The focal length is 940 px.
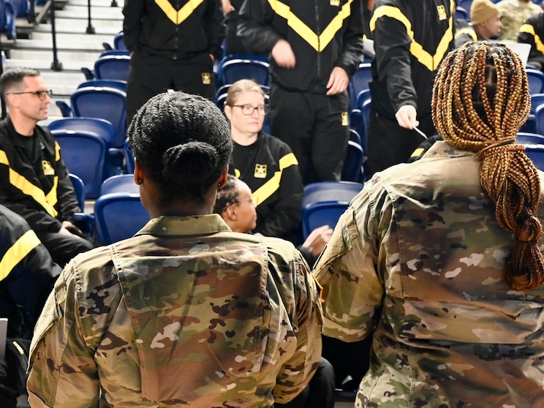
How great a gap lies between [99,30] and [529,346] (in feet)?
29.8

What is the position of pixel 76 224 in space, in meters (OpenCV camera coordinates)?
(-0.97, 0.11, 4.66)

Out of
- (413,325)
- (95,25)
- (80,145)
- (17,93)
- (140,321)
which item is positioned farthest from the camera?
(95,25)

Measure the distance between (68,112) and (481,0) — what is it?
335 cm

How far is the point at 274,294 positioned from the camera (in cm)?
174

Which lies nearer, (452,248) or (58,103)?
(452,248)

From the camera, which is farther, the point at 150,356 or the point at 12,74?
the point at 12,74

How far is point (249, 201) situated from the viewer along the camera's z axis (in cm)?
286

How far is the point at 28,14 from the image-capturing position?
10574mm

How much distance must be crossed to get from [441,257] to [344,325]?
0.27m

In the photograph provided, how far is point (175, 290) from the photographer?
1.67 metres

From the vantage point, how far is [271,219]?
169 inches

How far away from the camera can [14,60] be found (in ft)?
30.7

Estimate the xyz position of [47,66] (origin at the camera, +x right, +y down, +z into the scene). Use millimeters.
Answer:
(-2161, -1316, 9142)

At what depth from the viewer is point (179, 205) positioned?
1732mm

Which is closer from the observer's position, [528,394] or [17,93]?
[528,394]

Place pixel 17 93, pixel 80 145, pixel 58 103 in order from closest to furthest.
pixel 17 93 → pixel 80 145 → pixel 58 103

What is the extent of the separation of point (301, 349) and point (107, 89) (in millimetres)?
4717

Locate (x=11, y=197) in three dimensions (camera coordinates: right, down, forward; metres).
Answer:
(-1.18, -0.03, 4.25)

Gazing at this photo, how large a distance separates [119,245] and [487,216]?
749mm

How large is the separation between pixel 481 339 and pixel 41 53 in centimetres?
829

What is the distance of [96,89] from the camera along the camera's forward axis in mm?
6308

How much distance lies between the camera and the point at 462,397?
1924mm
